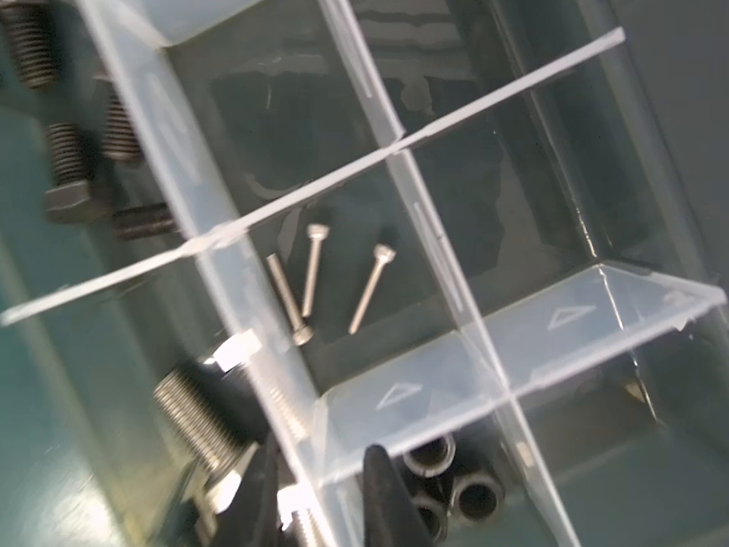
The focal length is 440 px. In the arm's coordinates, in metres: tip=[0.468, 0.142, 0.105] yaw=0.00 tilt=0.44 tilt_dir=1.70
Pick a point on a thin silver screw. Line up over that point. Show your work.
Thin silver screw: at (385, 252)
Going straight down, the gripper lands at: (319, 345)
Offset right in the picture ~ 0.027 m
Offset up in the picture ~ 0.037 m
Picture right, in the arm's axes = (cos(yaw), sin(yaw)) = (cos(0.00), sin(0.00)) = (1.000, 0.000)
Picture up, in the arm's axes = (-sin(yaw), cos(yaw)) = (0.000, 1.000)
Move = offset right * picture right + offset up * picture up = 0.027 * (1.000, 0.000) + 0.037 * (0.000, 1.000) = (0.027, 0.037) m
Target = tip + move = (0.468, 0.142) + (0.027, 0.037) = (0.495, 0.179) m
Length of the move = sqrt(0.027**2 + 0.037**2) = 0.046 m
Lined up before the move (within 0.02 m)? 0.046 >= 0.02, so no
